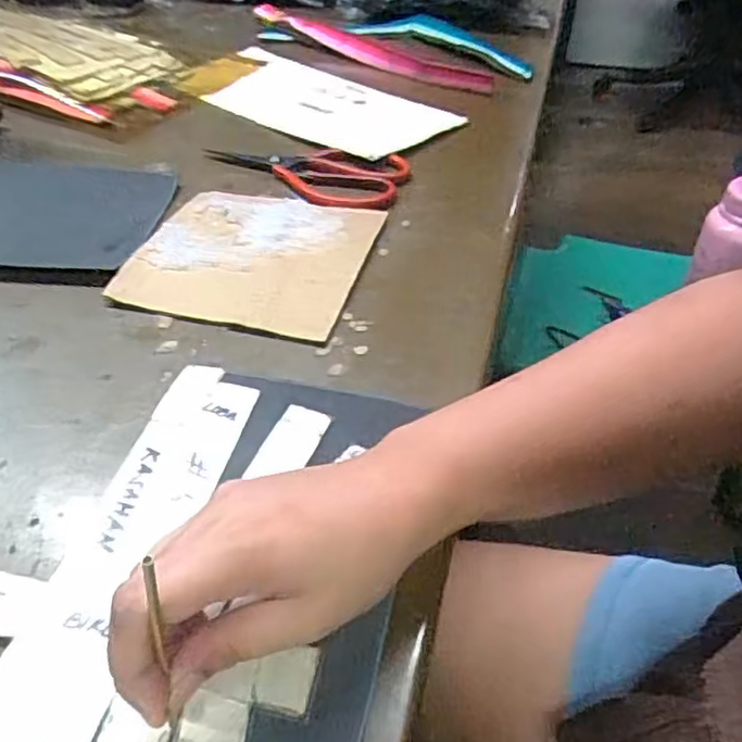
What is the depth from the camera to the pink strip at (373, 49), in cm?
79.0
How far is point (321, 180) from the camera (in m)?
0.57
